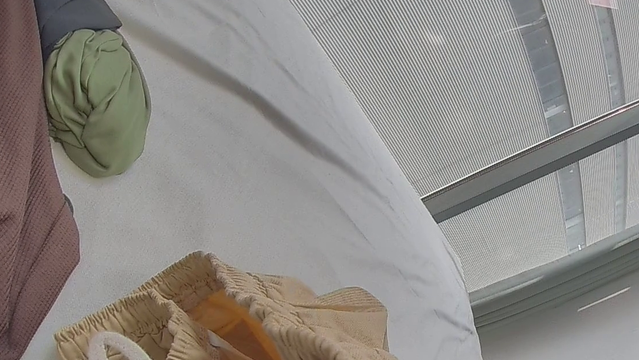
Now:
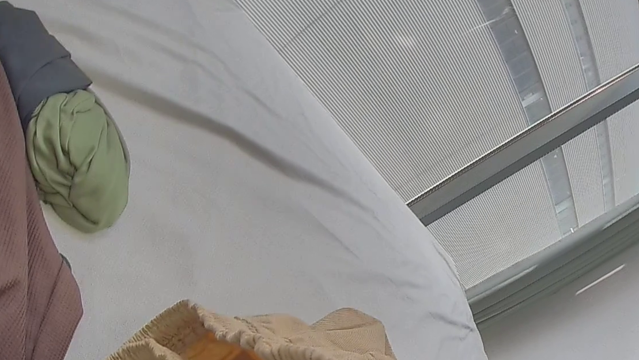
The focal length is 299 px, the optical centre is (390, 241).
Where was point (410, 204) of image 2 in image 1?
[423, 199]
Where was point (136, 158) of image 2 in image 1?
[158, 109]
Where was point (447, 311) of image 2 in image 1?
[451, 311]
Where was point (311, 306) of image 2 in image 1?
[319, 286]
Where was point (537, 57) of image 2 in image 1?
[569, 67]
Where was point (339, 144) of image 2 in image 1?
[362, 129]
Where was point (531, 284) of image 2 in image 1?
[535, 295]
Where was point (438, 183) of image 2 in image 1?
[451, 184]
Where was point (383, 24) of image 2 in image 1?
[419, 15]
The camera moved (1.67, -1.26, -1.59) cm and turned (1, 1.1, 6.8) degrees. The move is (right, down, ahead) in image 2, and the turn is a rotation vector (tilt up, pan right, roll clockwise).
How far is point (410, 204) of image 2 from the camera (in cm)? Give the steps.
Same point in image 1: (423, 199)
Lens distortion: small
Corrected for the turn = (423, 199) rotated by (-1, -1.1, -6.8) degrees = (412, 201)
Parallax in y = 201 − 204 = -3 px, too small to triangulate
Depth ≈ 159.2 cm
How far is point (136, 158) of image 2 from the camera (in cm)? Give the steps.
Same point in image 1: (158, 109)
Lens distortion: too large to triangulate
Depth ≈ 25.7 cm
